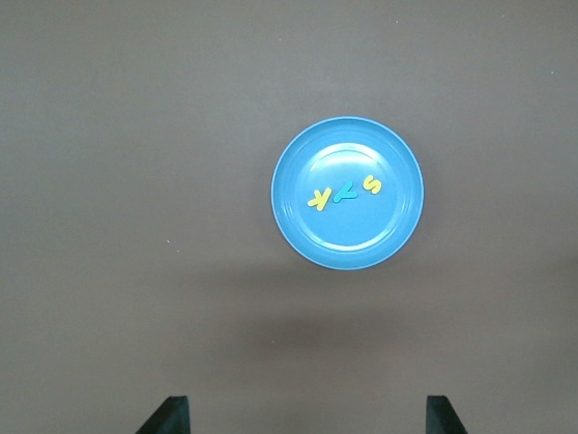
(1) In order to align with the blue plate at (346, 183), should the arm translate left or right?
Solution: right
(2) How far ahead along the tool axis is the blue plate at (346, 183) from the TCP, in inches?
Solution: 15.0 in
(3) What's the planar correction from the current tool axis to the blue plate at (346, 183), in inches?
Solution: 1.0 in right, then 4.8 in up
